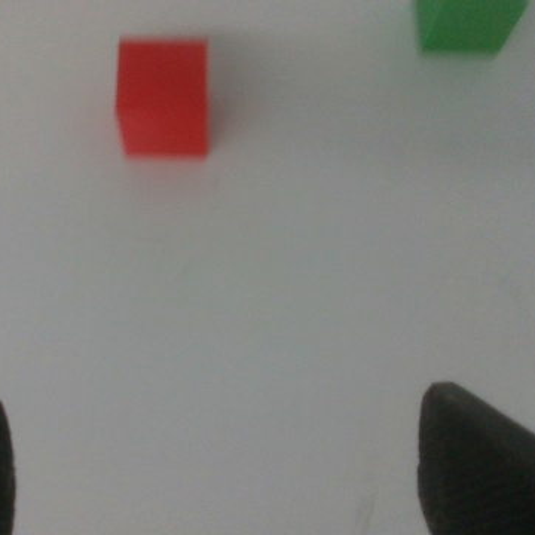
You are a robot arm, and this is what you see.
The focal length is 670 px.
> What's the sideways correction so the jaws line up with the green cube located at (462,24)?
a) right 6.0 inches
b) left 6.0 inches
a
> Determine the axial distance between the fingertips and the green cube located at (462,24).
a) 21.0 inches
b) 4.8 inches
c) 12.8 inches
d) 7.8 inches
c
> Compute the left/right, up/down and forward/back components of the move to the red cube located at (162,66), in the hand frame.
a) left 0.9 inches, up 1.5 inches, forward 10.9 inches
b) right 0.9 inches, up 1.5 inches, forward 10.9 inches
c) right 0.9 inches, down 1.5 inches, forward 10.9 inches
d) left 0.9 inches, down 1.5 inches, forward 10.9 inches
a
